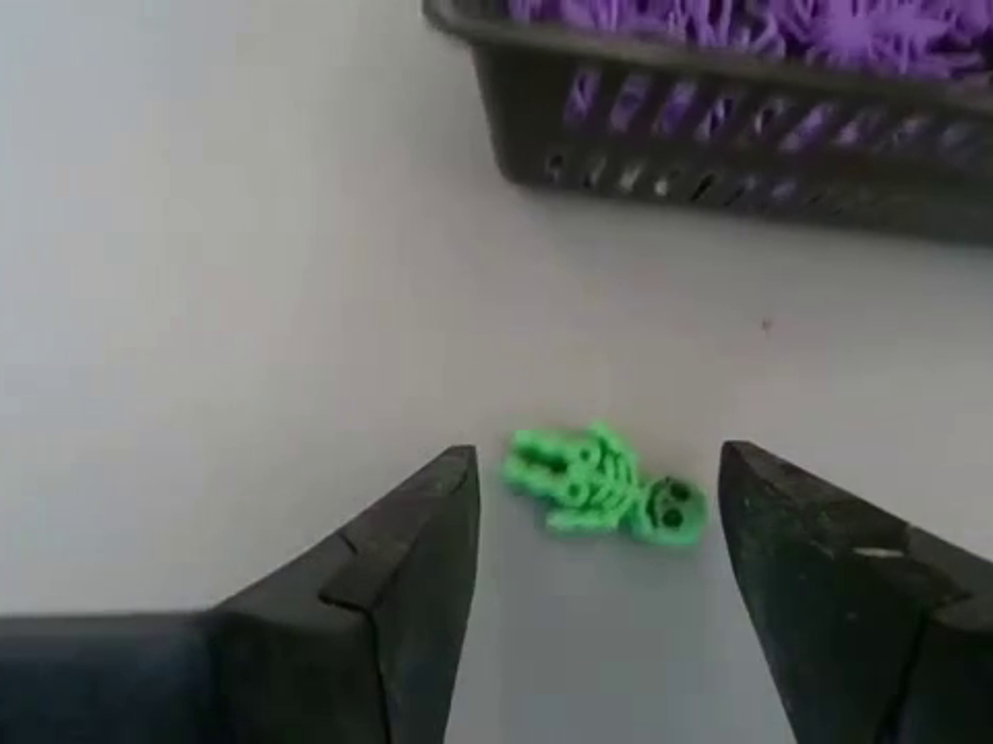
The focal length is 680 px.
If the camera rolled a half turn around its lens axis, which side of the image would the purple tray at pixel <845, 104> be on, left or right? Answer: left
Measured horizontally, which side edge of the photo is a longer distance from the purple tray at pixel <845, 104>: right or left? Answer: left
